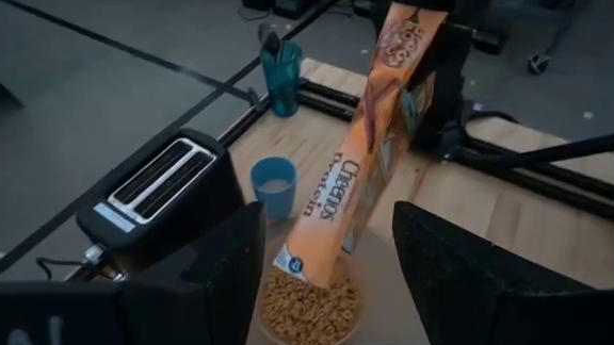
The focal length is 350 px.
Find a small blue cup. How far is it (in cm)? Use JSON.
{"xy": [273, 171], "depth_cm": 60.6}
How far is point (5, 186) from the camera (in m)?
1.819
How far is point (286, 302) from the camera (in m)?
0.493
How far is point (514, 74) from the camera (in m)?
2.420
